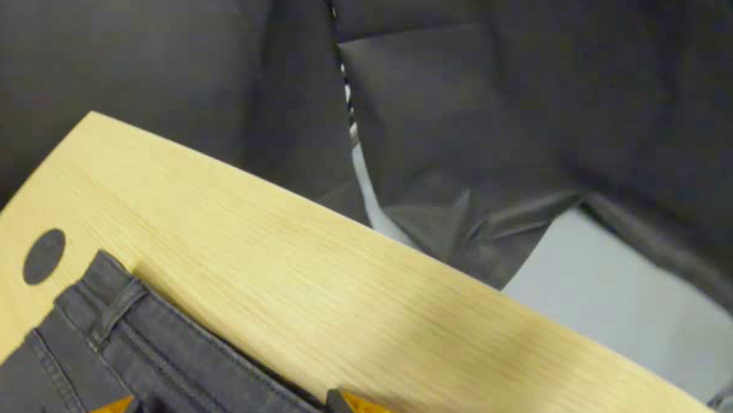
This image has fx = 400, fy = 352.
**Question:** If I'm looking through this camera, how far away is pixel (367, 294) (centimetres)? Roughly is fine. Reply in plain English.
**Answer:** Its depth is about 16 cm.

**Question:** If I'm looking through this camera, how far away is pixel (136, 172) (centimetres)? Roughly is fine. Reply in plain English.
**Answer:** Its depth is about 23 cm.

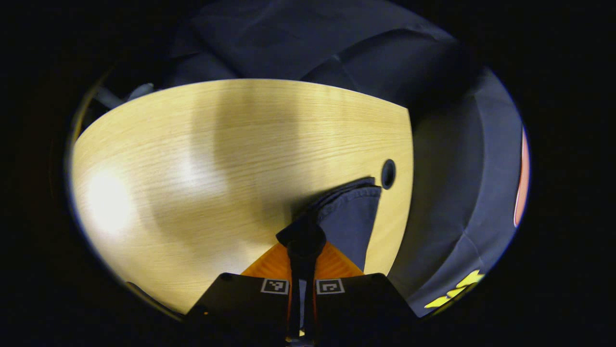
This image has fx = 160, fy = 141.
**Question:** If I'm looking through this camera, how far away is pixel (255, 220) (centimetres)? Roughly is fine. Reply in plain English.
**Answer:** Its depth is about 14 cm.

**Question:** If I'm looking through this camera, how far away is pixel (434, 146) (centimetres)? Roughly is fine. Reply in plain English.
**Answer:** Its depth is about 25 cm.

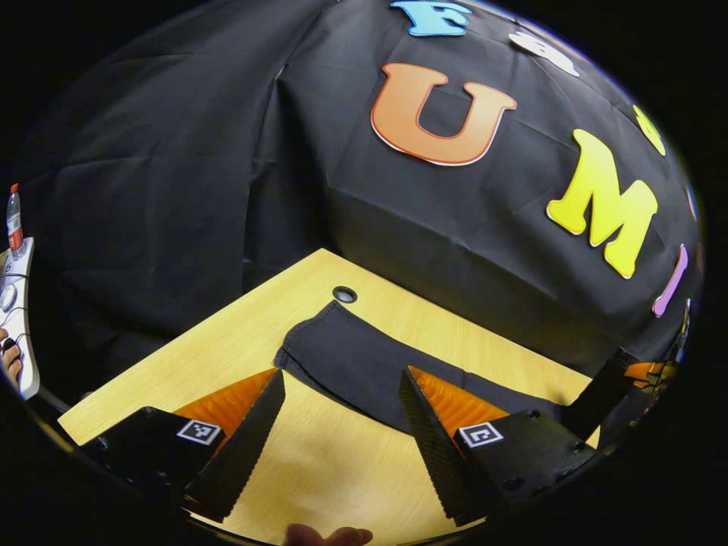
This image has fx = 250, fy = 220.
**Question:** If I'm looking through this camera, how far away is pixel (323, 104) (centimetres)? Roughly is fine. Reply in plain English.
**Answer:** Its depth is about 45 cm.

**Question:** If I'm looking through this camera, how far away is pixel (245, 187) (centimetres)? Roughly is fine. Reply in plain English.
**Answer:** Its depth is about 56 cm.

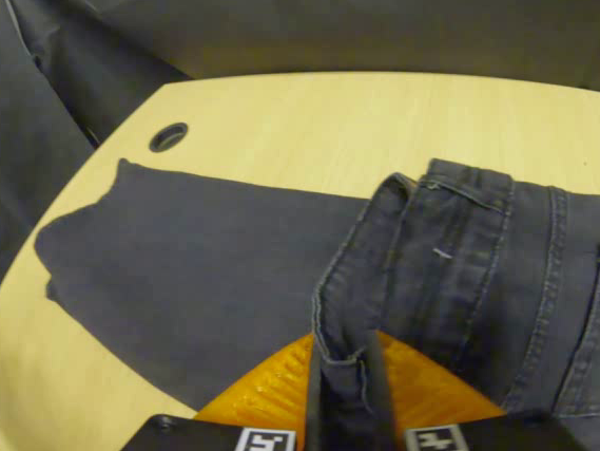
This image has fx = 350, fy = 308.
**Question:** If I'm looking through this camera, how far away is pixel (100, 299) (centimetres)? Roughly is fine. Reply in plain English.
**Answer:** Its depth is about 25 cm.

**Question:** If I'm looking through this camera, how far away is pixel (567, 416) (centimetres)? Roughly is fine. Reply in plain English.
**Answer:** Its depth is about 11 cm.

